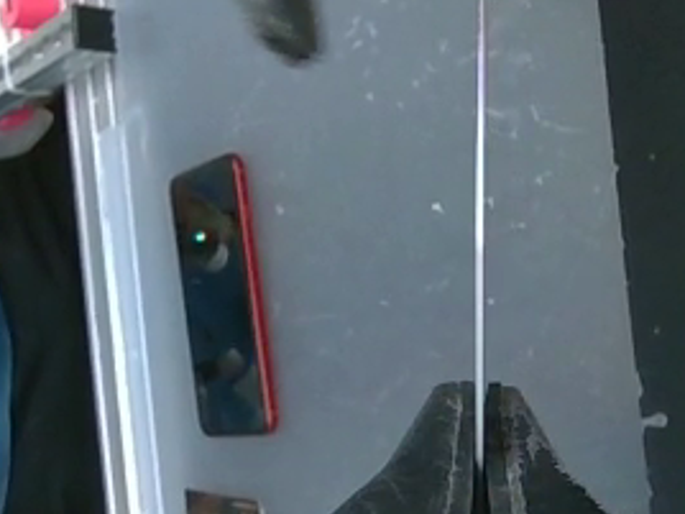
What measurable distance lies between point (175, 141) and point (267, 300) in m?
0.133

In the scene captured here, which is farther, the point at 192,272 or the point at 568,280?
the point at 192,272

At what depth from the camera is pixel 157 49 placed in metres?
0.648

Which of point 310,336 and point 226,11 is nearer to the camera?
point 310,336

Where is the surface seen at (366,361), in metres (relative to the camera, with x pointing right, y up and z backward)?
(0.013, -0.051, -0.495)

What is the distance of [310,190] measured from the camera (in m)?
0.525

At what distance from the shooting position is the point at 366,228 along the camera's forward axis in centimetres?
49.0

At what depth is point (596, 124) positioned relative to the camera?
0.375m

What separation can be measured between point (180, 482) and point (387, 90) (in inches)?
12.12

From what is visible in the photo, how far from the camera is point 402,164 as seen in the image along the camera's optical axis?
1.530 feet

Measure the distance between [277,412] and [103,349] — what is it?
0.203m

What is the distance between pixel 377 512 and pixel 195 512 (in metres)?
0.565

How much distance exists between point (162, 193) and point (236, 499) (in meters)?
0.195

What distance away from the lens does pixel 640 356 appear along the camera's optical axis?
0.365 m

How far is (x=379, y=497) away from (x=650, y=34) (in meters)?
0.298

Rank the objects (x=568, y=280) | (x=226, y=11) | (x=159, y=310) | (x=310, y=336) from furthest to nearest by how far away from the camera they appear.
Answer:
1. (x=159, y=310)
2. (x=226, y=11)
3. (x=310, y=336)
4. (x=568, y=280)

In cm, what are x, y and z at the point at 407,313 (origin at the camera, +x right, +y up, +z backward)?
(3.1, -2.6, -46.9)

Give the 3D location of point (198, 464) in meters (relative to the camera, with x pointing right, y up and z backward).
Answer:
(-0.086, -0.127, -0.632)

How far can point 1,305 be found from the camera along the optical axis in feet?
3.196

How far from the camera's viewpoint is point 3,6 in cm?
80.0

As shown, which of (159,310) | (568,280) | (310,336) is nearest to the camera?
(568,280)

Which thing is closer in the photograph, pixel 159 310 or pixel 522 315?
pixel 522 315

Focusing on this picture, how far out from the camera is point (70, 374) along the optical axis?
3.225 ft
